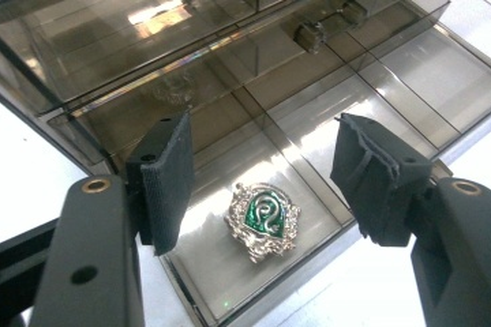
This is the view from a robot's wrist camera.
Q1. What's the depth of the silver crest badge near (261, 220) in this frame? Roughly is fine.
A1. Roughly 14 cm.

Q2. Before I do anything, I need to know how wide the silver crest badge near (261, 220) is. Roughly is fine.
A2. Something like 3 cm.

